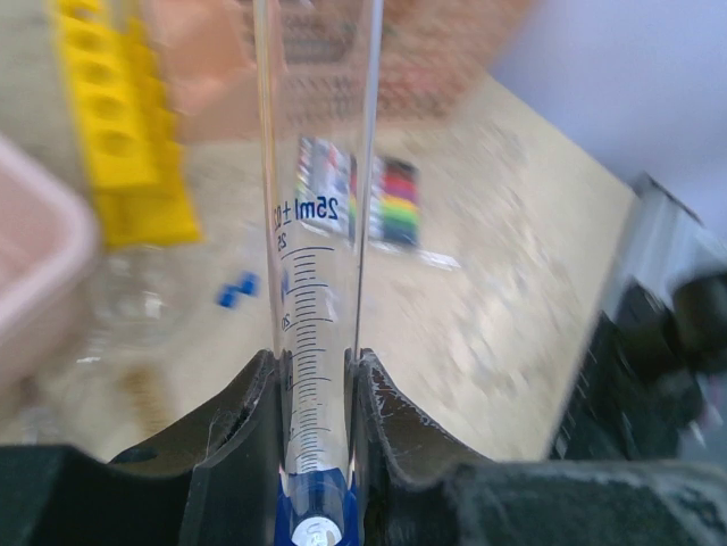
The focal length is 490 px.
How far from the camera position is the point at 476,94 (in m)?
0.658

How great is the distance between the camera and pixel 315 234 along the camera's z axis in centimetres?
12.9

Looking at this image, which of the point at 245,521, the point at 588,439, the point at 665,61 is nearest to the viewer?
the point at 245,521

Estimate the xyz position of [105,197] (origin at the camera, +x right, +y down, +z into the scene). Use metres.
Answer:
(-0.207, -0.060, 0.382)

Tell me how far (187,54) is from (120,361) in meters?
0.298

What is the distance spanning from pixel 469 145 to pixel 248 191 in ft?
0.962

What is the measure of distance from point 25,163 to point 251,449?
0.802 ft

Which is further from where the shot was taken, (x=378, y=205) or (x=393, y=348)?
(x=378, y=205)

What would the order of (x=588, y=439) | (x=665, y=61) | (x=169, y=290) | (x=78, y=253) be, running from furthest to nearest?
(x=665, y=61) > (x=588, y=439) > (x=169, y=290) > (x=78, y=253)

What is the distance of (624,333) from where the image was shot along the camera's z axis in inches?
21.37

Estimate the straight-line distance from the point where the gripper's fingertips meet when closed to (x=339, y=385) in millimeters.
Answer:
22

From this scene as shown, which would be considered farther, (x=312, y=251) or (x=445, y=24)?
(x=445, y=24)

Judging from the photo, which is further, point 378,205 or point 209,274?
point 378,205

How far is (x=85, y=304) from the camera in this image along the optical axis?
1.183 ft

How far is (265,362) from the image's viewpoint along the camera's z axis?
4.97 inches

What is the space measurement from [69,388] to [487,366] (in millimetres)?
355

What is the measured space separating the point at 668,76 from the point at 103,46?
2.043 ft

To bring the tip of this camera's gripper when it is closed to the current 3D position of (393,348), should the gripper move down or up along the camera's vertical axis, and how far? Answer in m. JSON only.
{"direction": "down", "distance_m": 0.042}

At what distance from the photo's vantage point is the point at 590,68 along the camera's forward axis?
644mm

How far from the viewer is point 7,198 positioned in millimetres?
273

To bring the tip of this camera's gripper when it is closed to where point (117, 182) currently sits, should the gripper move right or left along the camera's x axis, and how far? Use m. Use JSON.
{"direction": "left", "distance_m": 0.150}

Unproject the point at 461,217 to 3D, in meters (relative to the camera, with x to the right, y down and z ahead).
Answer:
(0.108, -0.061, 0.548)

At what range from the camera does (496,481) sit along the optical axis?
32 mm

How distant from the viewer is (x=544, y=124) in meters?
0.687

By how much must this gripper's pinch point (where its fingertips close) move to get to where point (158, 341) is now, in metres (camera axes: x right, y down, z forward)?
(-0.145, 0.027, 0.222)

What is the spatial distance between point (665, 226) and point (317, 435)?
701 millimetres

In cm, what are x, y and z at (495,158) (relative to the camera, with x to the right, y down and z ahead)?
(16.4, -14.2, 61.4)
